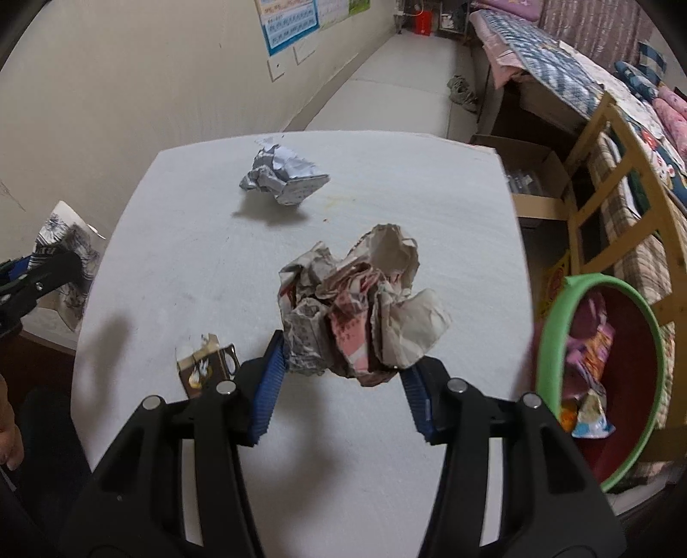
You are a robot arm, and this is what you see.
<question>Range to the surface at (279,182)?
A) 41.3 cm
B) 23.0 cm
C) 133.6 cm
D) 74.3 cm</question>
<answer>B) 23.0 cm</answer>
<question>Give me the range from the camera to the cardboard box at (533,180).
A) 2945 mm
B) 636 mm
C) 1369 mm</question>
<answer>B) 636 mm</answer>
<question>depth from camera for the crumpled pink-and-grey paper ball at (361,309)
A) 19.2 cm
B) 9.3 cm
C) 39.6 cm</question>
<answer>B) 9.3 cm</answer>
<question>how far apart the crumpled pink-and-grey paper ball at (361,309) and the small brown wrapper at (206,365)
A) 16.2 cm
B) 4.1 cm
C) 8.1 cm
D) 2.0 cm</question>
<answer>A) 16.2 cm</answer>
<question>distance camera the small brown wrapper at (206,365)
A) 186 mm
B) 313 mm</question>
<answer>A) 186 mm</answer>
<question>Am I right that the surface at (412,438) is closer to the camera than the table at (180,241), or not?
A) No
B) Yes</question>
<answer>B) Yes</answer>
